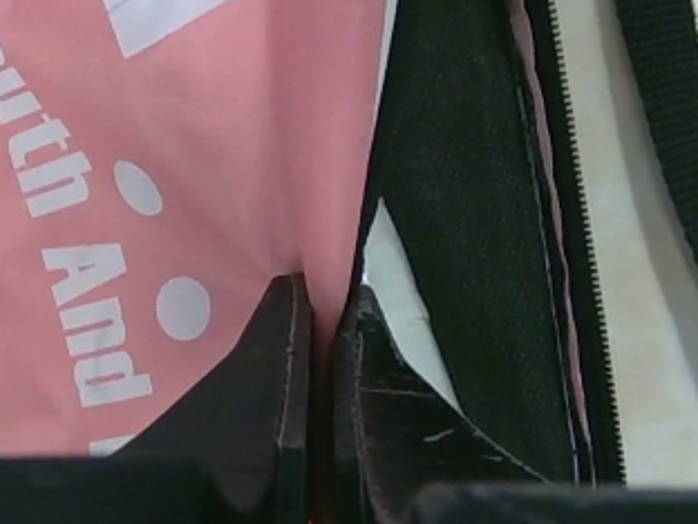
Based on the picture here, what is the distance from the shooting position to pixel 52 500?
34 mm

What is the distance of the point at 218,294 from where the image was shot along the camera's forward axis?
0.533 feet

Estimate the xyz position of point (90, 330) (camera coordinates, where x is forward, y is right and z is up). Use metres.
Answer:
(0.171, -0.051, -0.013)

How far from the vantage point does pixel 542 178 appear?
0.186 meters

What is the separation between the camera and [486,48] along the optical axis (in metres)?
0.180

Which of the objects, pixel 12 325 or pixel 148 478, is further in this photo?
pixel 12 325

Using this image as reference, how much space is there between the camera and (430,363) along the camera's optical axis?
187mm

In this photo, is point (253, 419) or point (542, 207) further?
point (542, 207)

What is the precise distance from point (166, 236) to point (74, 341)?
30mm

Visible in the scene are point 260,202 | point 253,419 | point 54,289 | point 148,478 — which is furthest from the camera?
point 54,289

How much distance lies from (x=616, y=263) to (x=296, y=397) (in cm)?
11.4

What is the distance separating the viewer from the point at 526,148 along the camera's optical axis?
0.184 metres

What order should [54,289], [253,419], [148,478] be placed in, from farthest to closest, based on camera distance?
[54,289]
[253,419]
[148,478]

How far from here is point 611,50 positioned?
18.3 centimetres

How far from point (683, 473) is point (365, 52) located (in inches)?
4.91

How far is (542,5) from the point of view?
18.1cm

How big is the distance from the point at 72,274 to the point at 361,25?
0.259 feet

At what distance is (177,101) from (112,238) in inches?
1.23

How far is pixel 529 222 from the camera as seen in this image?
0.608 feet

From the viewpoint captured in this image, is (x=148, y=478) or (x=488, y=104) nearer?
(x=148, y=478)

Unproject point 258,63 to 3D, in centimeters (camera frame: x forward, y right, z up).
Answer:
(14.4, -1.5, 3.3)

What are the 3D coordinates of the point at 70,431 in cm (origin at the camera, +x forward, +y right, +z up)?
(17.7, -5.6, -3.4)

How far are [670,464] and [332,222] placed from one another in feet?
0.364
